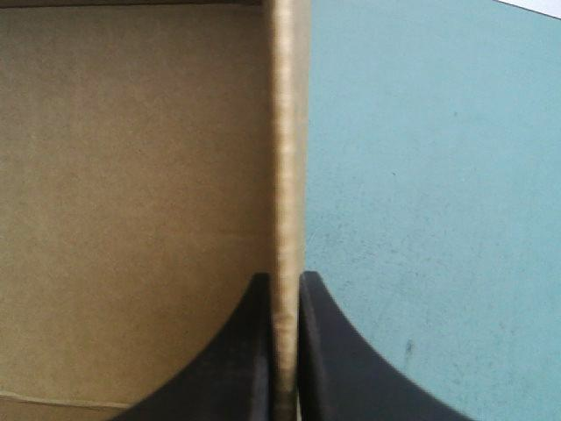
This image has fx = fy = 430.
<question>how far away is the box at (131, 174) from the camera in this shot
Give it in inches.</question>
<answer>6.7 inches</answer>
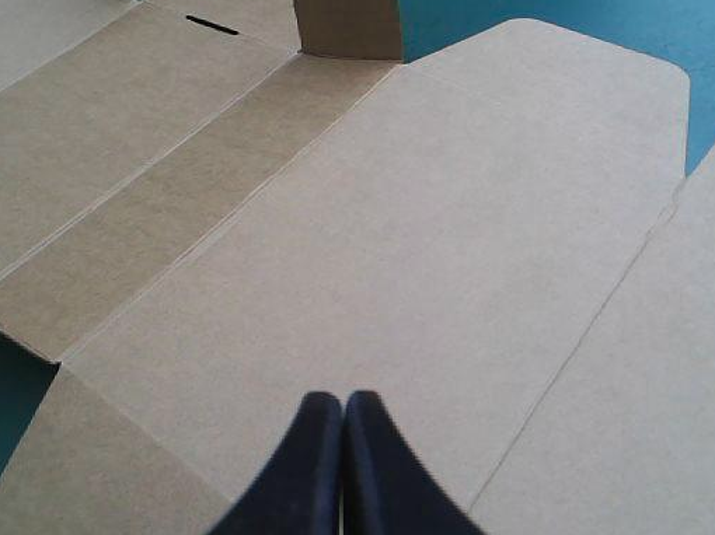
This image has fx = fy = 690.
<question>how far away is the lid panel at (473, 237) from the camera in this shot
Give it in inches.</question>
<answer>14.4 inches</answer>
